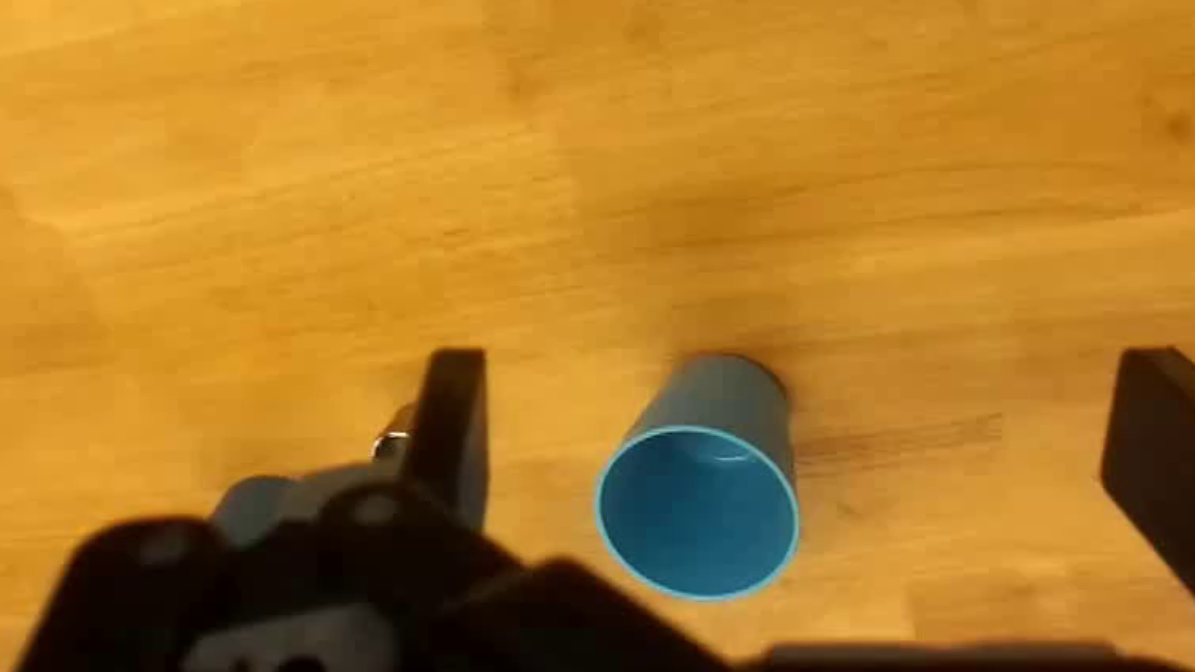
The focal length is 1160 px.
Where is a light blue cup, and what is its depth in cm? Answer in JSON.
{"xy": [698, 511], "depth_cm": 48.3}
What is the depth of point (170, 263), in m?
0.557
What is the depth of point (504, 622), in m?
0.090
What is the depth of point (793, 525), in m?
0.428
